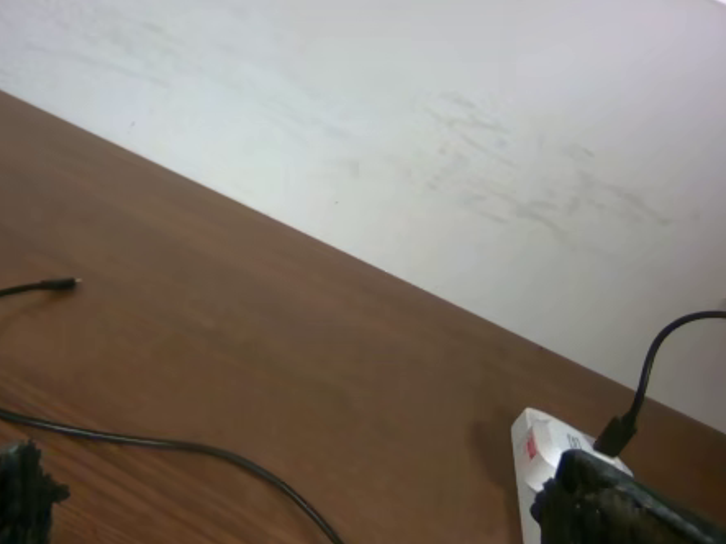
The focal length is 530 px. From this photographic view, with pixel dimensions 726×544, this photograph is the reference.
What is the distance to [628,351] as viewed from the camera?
64.2 centimetres

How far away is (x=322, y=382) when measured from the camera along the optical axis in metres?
0.41

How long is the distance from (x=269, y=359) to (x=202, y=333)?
55 millimetres

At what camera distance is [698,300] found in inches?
24.07

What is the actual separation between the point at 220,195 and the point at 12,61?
309mm

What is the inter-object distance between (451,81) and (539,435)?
360 mm

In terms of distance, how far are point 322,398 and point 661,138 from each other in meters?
0.43

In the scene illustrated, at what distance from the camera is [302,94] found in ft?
1.91

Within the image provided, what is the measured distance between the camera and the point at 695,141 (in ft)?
1.83

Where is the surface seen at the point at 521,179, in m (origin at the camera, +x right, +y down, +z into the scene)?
(0.166, -0.098, 0.588)

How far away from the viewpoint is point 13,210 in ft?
1.39

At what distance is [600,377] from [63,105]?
72.2 centimetres

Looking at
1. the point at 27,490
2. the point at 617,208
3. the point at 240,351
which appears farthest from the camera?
the point at 617,208

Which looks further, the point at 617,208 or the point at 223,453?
the point at 617,208

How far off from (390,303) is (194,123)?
311mm

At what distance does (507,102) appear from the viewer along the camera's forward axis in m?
0.56

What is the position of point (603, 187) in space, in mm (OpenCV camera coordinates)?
(247, -87, 582)

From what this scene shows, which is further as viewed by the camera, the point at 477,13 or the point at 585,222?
the point at 585,222

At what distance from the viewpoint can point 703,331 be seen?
0.62 metres

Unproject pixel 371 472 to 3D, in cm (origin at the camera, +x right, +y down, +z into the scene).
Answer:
(0.4, 13.2, 35.1)

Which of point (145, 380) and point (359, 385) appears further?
point (359, 385)

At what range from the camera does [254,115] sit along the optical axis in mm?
598

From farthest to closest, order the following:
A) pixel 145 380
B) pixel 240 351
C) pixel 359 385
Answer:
pixel 359 385 > pixel 240 351 > pixel 145 380
